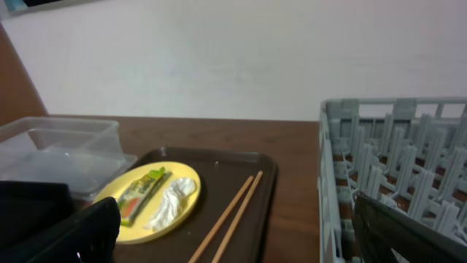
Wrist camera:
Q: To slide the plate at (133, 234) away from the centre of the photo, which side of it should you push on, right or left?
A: Right.
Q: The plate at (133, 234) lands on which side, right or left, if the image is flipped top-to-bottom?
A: Left.
